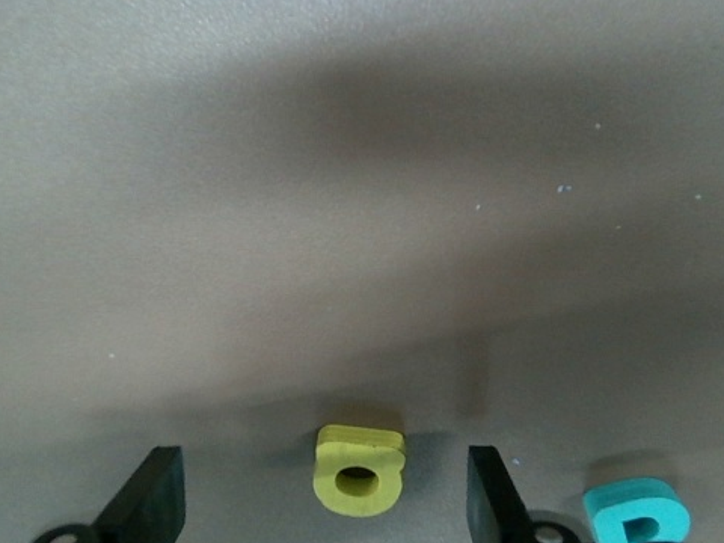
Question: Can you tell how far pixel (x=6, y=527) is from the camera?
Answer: Looks like 18.2 cm.

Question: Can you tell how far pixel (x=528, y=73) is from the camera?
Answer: Looks like 12.8 cm.

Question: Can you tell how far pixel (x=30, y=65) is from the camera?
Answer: Looks like 13.0 cm.

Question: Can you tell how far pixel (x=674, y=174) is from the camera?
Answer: Looks like 13.6 cm.

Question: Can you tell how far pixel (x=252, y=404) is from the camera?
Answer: Looks like 16.2 cm.

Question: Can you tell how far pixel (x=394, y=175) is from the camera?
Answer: Looks like 13.8 cm.

